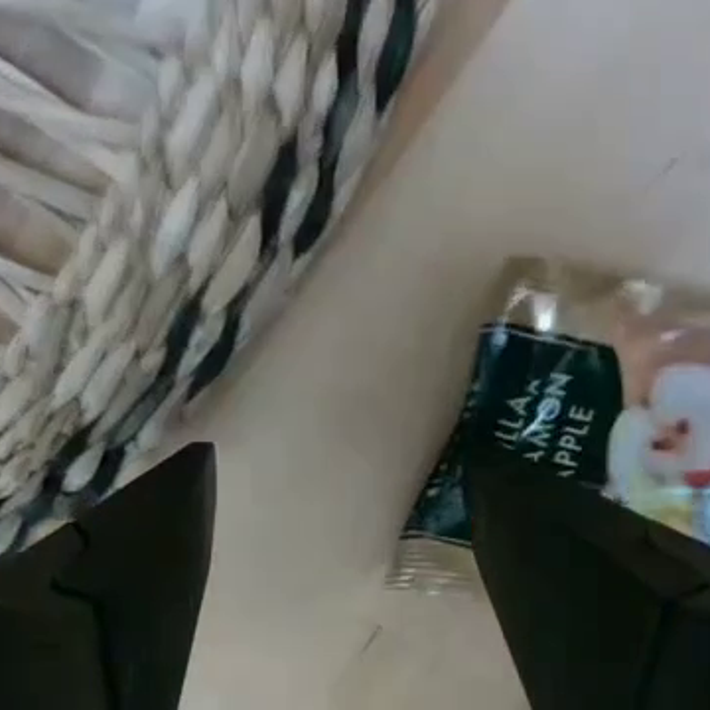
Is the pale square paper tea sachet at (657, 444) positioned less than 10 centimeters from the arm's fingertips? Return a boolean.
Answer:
true
